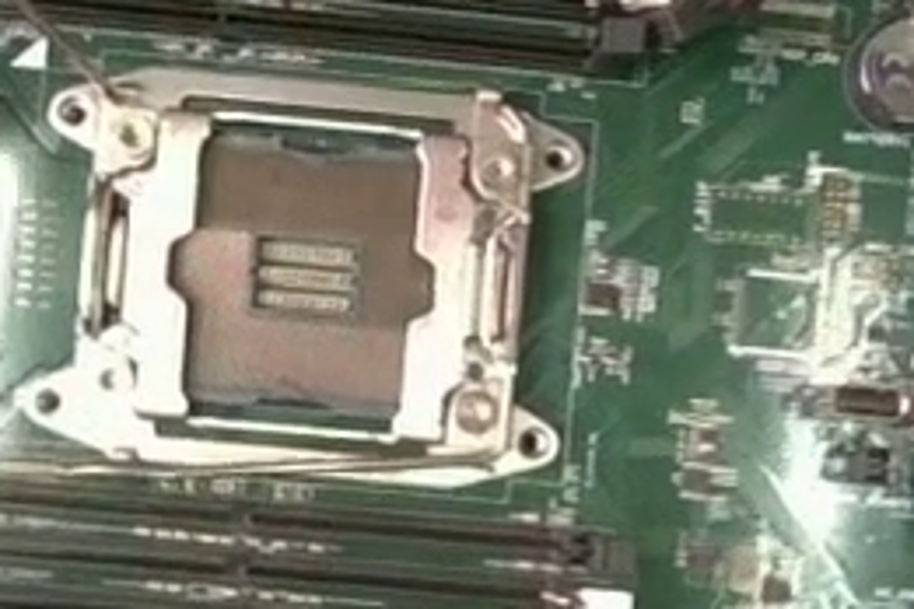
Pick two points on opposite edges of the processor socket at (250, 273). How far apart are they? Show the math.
True size ≈ 8.4 cm
Edge pixels: (84, 261), (524, 294)
Apparent size = √((524 - 84)² + (294 - 261)²) = 441 px
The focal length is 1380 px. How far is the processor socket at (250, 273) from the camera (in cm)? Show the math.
Distance from the camera = focal length · true size / apparent size = 1380 · 8.4 / 441 = 26.3 cm
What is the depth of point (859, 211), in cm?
27.1
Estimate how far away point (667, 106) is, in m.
0.27
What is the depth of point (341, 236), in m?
0.27
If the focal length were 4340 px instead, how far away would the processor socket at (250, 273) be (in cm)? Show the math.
Distance from the camera = focal length · true size / apparent size = 4340 · 8.4 / 441 = 82.7 cm
